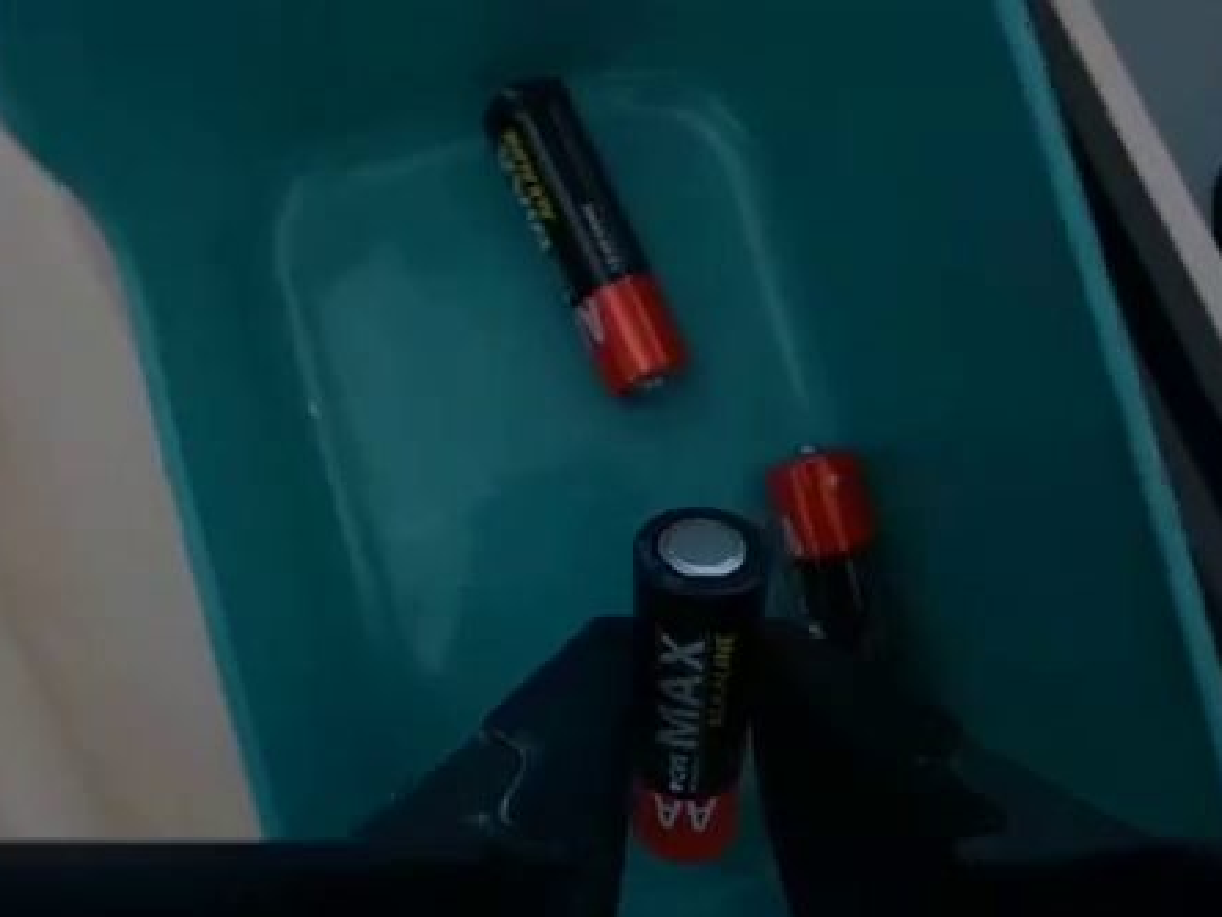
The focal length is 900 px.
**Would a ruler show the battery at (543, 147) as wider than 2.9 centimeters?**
No.

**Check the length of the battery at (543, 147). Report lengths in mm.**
Around 50 millimeters.

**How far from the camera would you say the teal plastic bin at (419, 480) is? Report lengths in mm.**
Around 144 millimeters.

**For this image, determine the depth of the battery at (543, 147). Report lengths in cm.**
Around 14 centimeters.

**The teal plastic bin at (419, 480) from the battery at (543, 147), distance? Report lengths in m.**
Around 0.06 meters.

